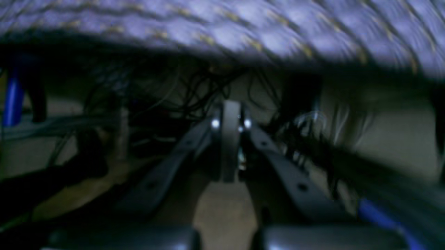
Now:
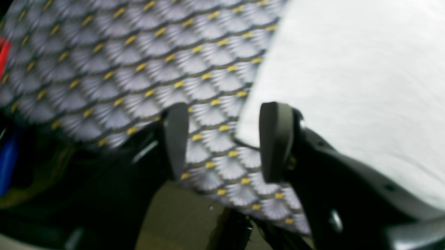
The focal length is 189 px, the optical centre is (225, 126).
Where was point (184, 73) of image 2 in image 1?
out of view
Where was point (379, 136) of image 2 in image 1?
out of view
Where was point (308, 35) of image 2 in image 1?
out of view
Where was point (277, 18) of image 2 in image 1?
out of view
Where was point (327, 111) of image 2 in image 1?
out of view
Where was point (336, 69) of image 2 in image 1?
out of view
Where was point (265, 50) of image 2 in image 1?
out of view
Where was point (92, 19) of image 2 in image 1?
out of view
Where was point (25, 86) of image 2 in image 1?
out of view
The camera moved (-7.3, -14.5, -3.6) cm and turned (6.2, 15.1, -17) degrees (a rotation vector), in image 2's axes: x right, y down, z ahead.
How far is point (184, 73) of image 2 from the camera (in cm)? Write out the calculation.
Same point in image 1: out of view, so can't triangulate
Estimated depth ≈ 18.5 cm
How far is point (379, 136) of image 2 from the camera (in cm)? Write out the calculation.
Same point in image 1: out of view, so can't triangulate
Estimated depth ≈ 21.6 cm
